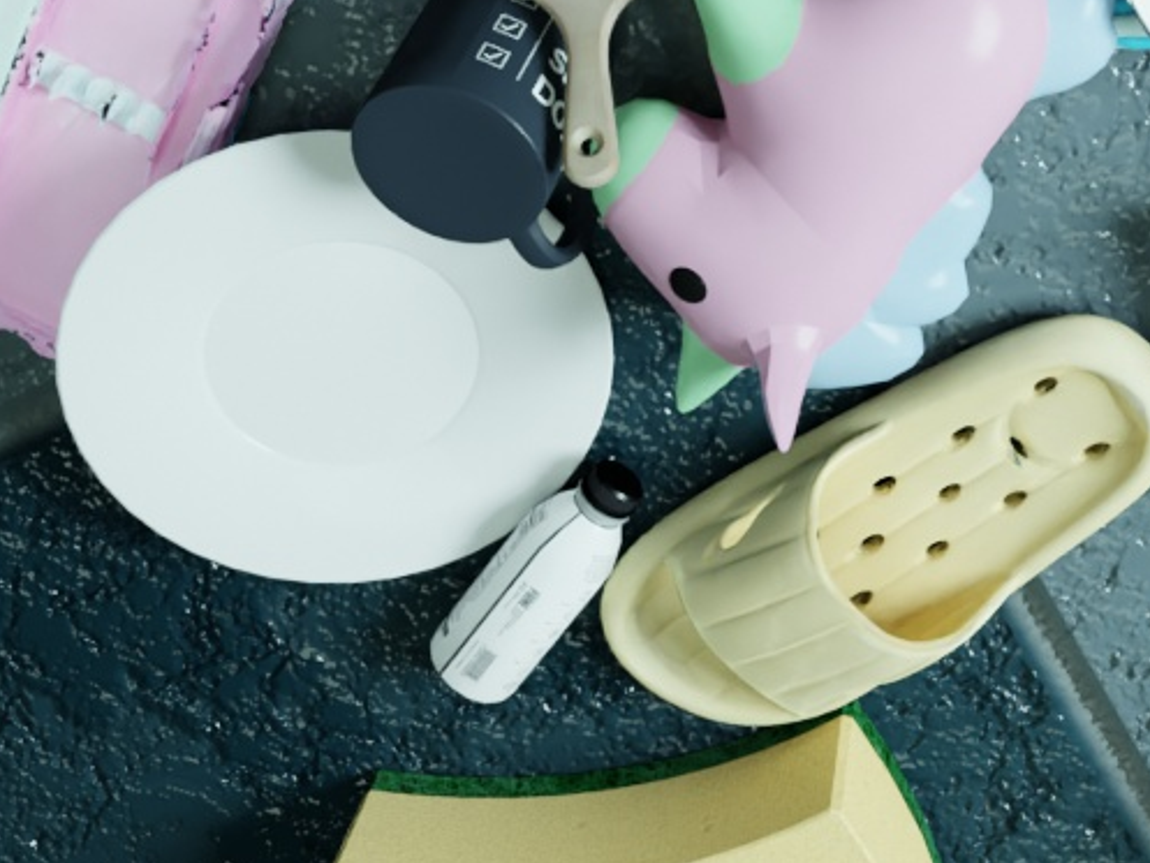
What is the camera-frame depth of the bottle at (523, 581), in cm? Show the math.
Opposite edges: (630, 468), (451, 689)
True span across the line of sight ≈ 11.5 cm
Span in pixels = √((630 − 451)² + (689 − 468)²) = 284 px
Focal length ≈ 2120 px
Distance = focal length × true span / span in pixels = 2120 × 11.5 / 284 = 85.8 cm
